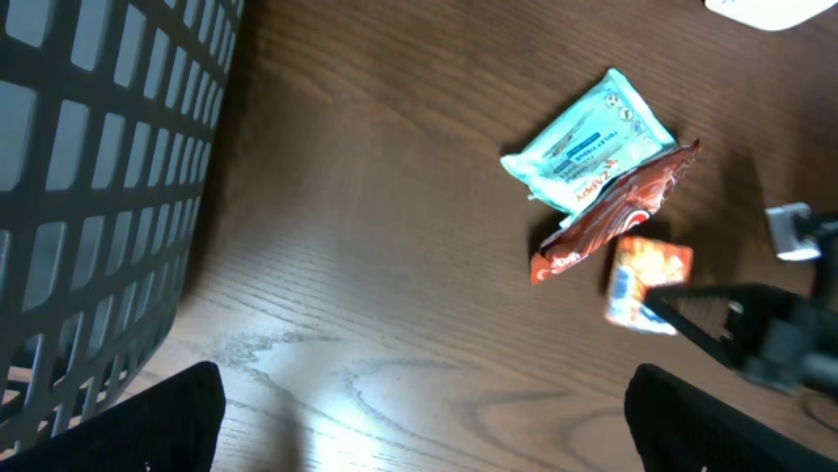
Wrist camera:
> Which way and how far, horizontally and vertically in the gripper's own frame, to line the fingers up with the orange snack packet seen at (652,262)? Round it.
The gripper should go 19 centimetres right and 10 centimetres down.
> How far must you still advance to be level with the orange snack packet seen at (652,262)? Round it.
That'd be 24 centimetres.
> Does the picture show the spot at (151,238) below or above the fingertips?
The spot at (151,238) appears above the fingertips in the picture.
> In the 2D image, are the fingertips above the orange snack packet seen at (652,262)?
No.
